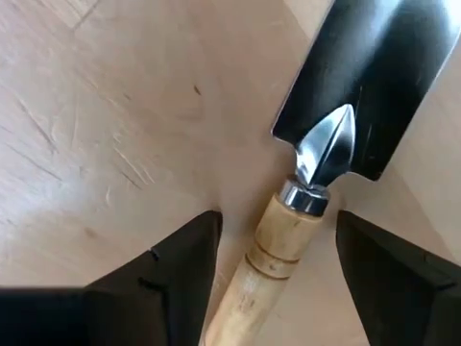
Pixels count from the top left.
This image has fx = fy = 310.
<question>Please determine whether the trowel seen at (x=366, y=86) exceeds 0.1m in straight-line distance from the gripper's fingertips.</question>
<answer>No</answer>
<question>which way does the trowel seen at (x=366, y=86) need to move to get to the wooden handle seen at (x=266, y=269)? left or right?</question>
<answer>Left</answer>
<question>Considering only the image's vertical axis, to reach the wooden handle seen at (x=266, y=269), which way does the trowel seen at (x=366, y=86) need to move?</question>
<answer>Down</answer>
